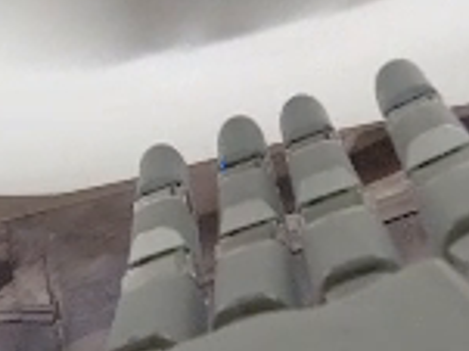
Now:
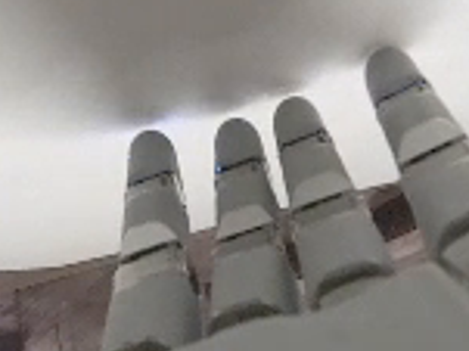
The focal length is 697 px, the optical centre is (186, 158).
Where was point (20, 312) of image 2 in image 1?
[11, 241]
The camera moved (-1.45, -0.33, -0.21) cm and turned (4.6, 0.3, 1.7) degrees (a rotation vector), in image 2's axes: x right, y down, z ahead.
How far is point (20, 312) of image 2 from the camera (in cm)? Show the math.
Same point in image 1: (11, 241)
Lens distortion: small, but non-square pixels can throw off triangulation
Depth by eye ≈ 85.0 cm
